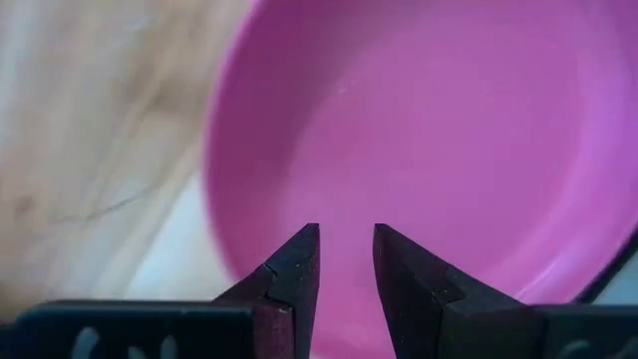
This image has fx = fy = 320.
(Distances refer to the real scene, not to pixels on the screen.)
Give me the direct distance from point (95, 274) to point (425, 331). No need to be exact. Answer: 5 in.
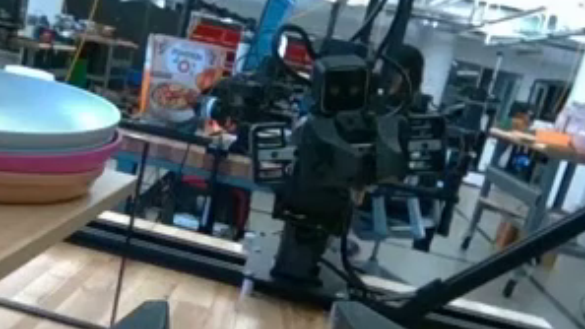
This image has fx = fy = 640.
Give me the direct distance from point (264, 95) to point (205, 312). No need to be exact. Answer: 10 in.
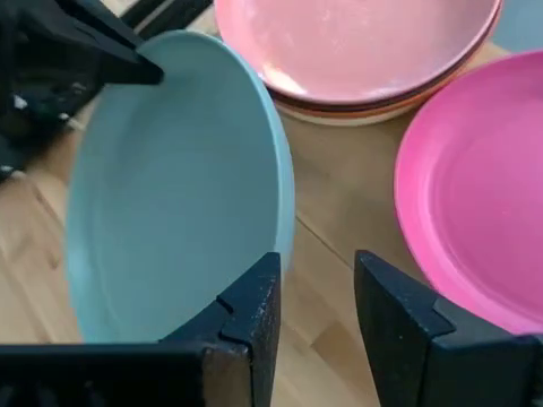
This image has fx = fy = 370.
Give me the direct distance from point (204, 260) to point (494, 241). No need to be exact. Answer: 7 in.
